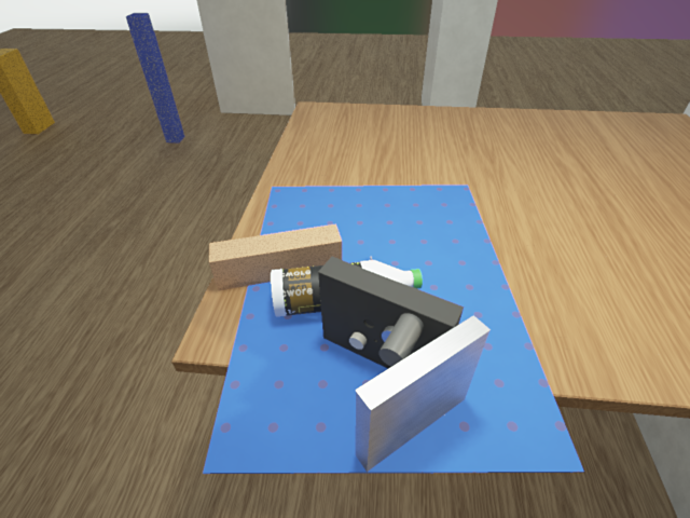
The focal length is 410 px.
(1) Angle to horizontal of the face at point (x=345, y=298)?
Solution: 90 degrees
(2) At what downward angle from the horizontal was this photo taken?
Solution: 42 degrees
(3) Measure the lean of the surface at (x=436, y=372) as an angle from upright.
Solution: 1 degree
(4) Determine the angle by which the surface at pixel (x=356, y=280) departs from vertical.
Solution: 89 degrees
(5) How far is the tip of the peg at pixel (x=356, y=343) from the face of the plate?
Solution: 0.010 m
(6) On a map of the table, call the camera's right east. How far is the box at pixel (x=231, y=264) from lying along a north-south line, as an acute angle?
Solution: 77 degrees
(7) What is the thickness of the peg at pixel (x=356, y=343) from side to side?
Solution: 0.020 m
